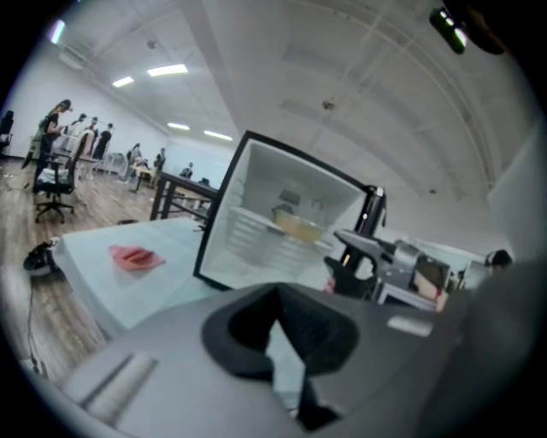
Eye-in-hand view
Please tell me the depth of point (x=287, y=206) as seen from the camera.
(A) 1329mm
(B) 530mm
(C) 839mm

B

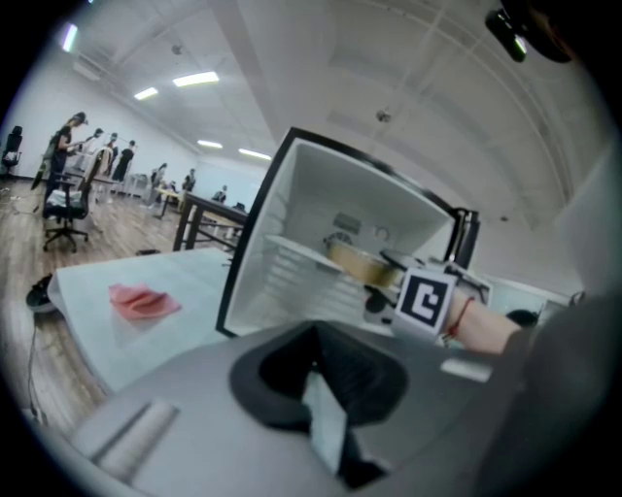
Please tell me the depth of point (x=328, y=187) as seen from the camera.
(A) 678mm
(B) 1274mm
(C) 361mm
(D) 192mm

C

